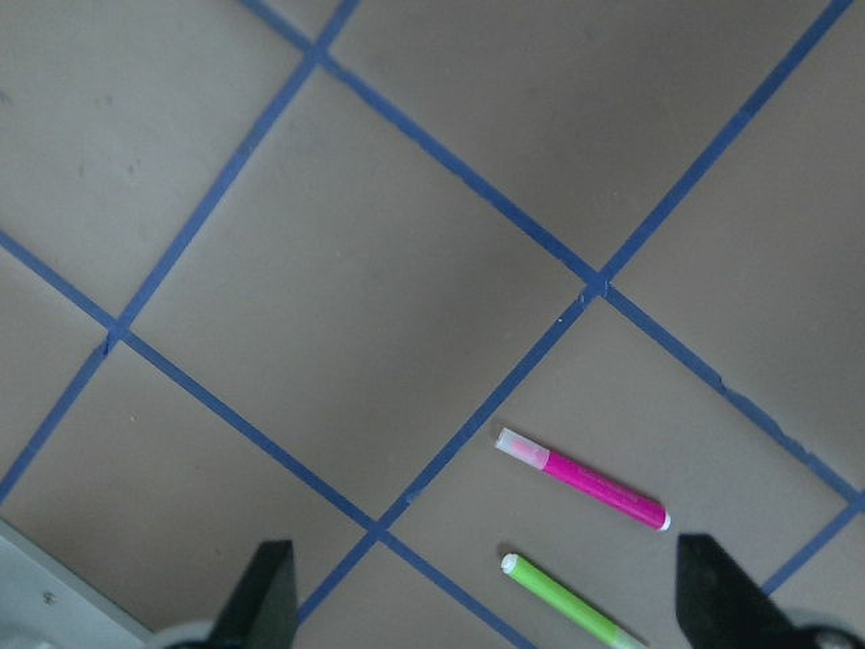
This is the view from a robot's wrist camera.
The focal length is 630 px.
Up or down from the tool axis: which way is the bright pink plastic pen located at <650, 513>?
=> down
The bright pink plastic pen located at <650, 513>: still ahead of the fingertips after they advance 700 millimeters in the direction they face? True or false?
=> false
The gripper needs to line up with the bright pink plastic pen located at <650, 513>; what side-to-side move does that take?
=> 136 millimeters right
